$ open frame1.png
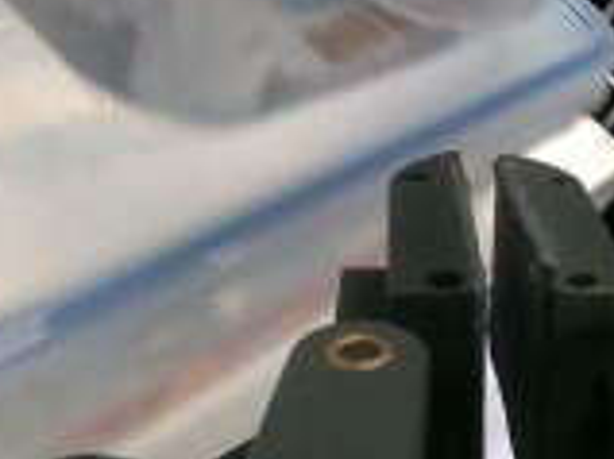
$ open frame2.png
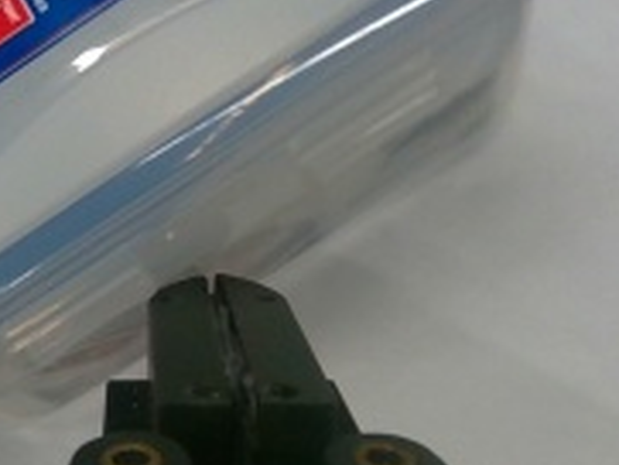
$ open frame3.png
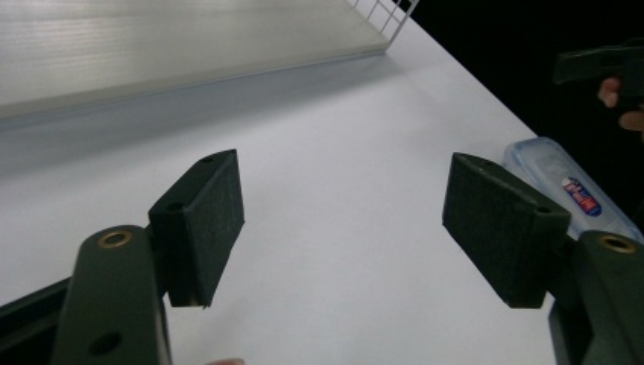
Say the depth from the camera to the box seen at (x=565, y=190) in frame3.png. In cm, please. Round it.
~28cm
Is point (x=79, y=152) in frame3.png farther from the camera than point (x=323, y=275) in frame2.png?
Yes
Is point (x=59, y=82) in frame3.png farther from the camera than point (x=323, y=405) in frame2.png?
Yes
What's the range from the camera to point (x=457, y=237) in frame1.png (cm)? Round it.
~9cm
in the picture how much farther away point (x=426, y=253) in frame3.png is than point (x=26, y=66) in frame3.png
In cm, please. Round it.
~6cm
